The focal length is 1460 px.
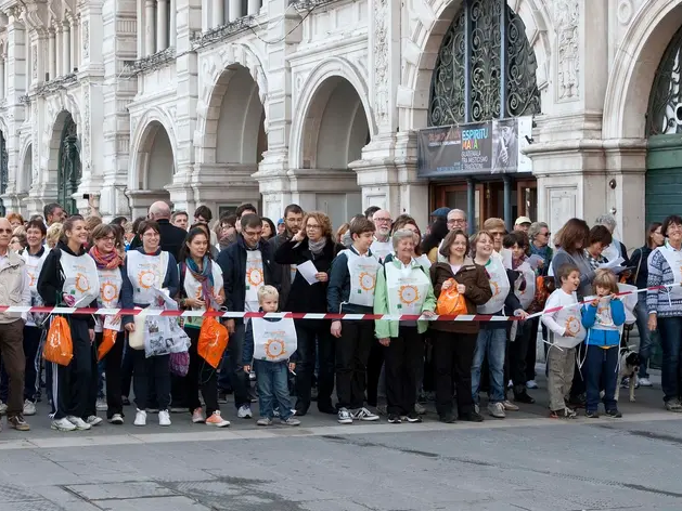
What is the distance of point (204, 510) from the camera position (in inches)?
331

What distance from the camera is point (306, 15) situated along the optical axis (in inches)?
941

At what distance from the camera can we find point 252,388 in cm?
1447

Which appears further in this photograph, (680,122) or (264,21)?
(264,21)

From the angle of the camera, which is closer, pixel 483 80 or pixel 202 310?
pixel 202 310

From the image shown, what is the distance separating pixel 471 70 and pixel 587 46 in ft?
11.2

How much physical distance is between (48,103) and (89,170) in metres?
5.22

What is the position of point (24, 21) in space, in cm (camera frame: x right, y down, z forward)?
(-925, -686, 4254)

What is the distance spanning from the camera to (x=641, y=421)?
40.9ft

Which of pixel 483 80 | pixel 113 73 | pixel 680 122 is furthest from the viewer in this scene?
pixel 113 73

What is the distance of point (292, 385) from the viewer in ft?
43.4

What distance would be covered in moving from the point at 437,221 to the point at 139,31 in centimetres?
2045

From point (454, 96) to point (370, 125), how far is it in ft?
6.43

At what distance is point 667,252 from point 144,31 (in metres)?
21.4

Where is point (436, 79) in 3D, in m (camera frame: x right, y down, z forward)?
(1.34, -2.48, 20.52)

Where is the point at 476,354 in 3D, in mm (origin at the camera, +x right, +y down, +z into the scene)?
(1193, 873, 12823)

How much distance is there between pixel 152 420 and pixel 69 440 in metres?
1.34

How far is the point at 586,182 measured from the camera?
16539 mm

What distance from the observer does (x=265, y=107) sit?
2536cm

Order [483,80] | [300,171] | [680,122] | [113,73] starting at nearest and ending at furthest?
[680,122], [483,80], [300,171], [113,73]

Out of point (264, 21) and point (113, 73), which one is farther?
point (113, 73)

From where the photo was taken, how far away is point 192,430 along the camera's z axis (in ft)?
38.9

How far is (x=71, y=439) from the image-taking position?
37.0 feet
